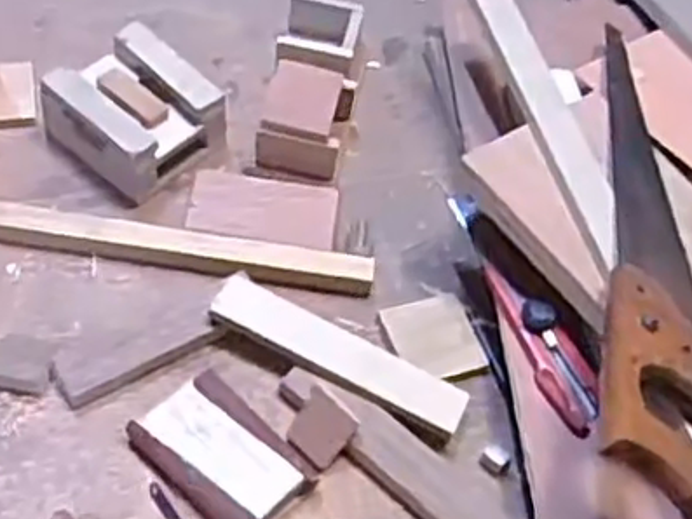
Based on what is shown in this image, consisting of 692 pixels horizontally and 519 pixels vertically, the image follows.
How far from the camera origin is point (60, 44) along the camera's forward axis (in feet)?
2.58

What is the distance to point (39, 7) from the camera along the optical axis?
31.92 inches

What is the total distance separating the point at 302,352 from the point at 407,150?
213 mm

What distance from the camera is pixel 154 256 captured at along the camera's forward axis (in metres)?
0.69

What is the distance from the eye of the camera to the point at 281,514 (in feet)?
1.96

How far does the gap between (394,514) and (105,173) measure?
316 millimetres

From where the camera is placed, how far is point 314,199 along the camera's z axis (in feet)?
2.36

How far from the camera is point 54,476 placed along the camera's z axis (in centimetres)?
59.7

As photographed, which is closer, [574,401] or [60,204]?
[574,401]

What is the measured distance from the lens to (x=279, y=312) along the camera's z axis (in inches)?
25.96

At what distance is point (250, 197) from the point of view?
0.72 m

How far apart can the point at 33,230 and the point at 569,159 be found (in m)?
0.37

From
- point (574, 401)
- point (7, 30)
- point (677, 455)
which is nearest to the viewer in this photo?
point (677, 455)

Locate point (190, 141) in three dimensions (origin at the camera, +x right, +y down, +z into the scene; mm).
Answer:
(-112, -85, 723)

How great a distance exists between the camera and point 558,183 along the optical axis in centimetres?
65.7

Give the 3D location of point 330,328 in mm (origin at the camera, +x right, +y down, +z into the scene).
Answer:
(-10, 45, 659)

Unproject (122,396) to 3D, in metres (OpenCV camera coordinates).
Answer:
(-0.140, 0.086, 0.626)

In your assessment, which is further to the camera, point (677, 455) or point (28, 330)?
point (28, 330)

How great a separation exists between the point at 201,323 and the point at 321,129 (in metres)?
0.17

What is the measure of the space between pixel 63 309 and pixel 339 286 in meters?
0.19

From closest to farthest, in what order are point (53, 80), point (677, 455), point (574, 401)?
point (677, 455) → point (574, 401) → point (53, 80)

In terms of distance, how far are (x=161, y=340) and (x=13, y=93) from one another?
0.25 m
